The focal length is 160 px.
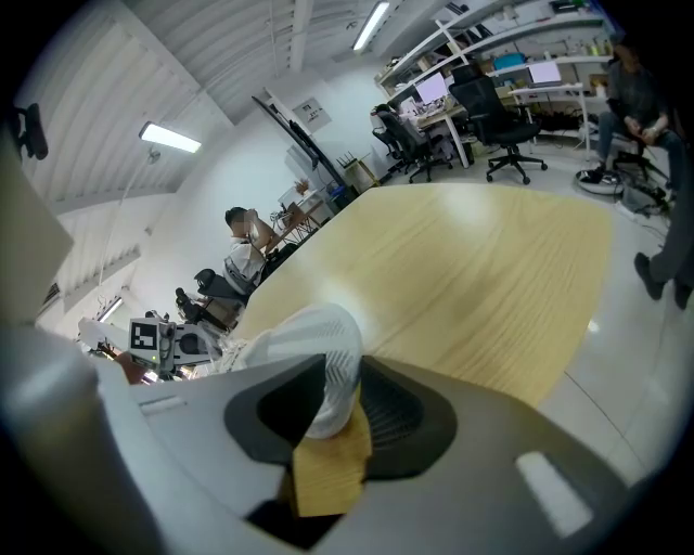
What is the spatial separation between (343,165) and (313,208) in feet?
7.219

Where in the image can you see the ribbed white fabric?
(342,372)

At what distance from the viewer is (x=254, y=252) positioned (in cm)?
138.1

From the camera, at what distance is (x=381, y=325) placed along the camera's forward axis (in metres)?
0.162

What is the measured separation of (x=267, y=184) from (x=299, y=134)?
67.13 inches

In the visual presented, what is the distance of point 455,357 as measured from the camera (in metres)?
0.101

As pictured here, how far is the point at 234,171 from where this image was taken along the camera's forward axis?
2.356 m

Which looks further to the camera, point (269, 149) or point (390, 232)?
point (269, 149)

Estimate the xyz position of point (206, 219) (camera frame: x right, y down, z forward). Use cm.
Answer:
(-271.1, -108.2, 252.1)

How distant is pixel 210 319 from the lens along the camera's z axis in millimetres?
2621

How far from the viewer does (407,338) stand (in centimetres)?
13.6

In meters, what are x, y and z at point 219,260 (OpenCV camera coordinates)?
(-2.613, -0.299, 2.884)

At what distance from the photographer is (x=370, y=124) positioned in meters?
2.473

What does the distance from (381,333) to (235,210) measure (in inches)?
65.01

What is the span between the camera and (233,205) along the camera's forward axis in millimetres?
2585

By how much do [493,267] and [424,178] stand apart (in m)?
2.590

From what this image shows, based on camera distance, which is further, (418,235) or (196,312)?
(196,312)

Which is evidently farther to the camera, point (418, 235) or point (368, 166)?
point (368, 166)
